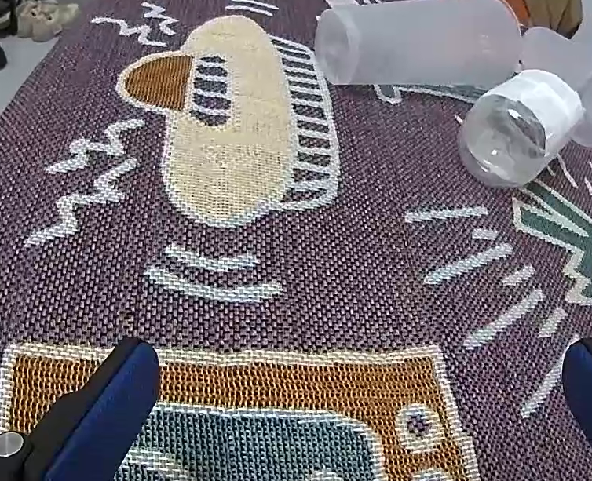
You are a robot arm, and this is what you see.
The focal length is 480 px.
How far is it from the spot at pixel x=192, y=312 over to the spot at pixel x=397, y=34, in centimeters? Close to 24.0 cm.
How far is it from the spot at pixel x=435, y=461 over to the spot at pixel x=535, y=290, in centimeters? Close to 13.0 cm.
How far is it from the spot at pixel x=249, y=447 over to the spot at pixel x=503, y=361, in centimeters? Close to 13.1 cm.
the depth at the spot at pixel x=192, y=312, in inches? Roughly 7.9 in from the viewpoint.
